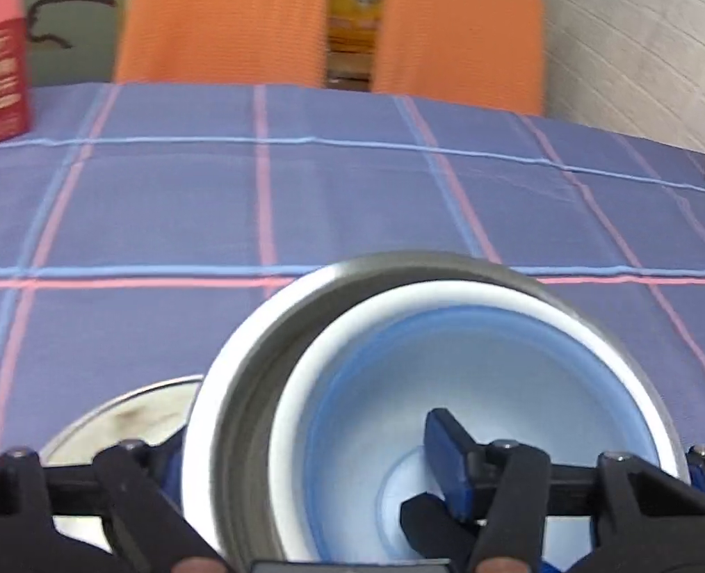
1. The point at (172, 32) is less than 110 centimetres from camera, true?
yes
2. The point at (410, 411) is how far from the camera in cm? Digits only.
15.5
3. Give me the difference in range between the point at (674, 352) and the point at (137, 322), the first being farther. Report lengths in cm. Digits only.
6.0
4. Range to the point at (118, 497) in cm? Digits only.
7.5
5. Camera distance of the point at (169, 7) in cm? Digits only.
77.0
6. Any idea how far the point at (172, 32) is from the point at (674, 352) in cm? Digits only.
87.1
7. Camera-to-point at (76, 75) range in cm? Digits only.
128.9
